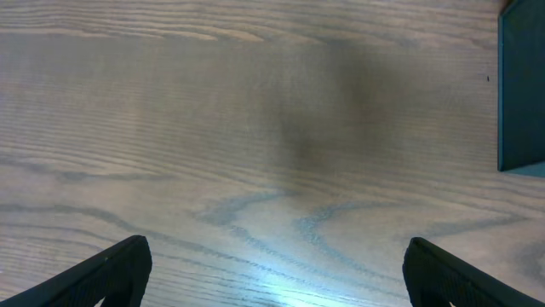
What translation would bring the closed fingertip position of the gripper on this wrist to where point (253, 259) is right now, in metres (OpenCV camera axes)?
(-0.021, 0.076, 0.192)

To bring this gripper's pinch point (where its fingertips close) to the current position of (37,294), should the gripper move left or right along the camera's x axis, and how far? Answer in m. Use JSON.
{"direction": "left", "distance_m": 0.050}

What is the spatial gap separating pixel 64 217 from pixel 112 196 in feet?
0.216

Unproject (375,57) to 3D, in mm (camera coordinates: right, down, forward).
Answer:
(116, -111, 318)

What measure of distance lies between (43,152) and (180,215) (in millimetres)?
209

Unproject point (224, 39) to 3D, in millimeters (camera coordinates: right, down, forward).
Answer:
(-64, -145, 350)

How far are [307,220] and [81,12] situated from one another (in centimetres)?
42.7

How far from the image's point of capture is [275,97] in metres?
0.324

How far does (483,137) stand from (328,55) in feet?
0.615

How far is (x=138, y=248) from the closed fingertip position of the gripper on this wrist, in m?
0.046

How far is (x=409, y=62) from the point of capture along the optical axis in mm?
311

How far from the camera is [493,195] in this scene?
270 millimetres

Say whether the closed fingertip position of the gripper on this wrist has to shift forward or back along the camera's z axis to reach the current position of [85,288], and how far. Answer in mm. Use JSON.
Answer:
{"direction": "back", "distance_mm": 27}

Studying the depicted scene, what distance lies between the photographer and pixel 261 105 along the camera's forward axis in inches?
12.76

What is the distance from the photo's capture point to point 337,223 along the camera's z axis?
284 millimetres

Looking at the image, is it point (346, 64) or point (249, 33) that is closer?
point (346, 64)

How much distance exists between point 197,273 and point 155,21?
0.325 metres

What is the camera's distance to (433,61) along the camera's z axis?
0.308 metres

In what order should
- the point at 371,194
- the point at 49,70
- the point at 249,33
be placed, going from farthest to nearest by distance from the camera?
the point at 49,70
the point at 249,33
the point at 371,194

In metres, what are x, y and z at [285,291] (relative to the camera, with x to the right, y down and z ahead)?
(0.011, 0.138, 0.277)

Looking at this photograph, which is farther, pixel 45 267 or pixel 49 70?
pixel 49 70

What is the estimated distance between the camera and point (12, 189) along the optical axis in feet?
1.134

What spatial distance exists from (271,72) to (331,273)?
0.231 m

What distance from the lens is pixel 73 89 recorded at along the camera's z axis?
0.366m

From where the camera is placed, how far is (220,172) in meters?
0.313

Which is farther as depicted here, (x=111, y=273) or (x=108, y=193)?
(x=108, y=193)

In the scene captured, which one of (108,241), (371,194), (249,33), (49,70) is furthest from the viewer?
(49,70)
